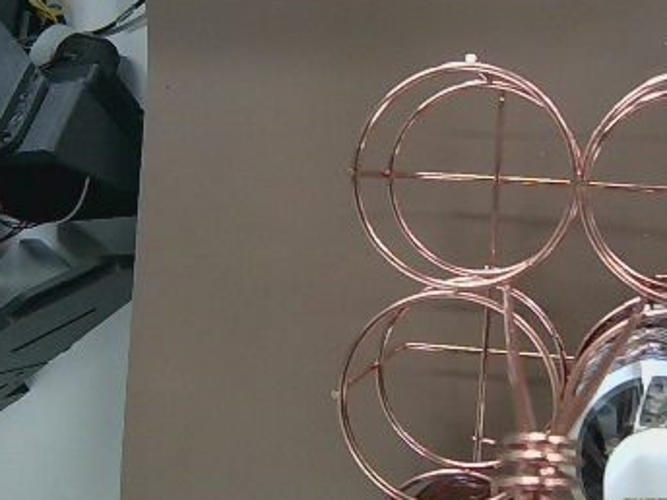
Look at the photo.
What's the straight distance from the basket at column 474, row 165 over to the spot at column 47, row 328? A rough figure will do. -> About 257mm
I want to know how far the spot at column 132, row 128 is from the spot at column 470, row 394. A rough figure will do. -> About 257mm
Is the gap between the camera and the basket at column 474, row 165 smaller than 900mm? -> Yep
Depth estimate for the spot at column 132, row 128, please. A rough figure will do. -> About 559mm
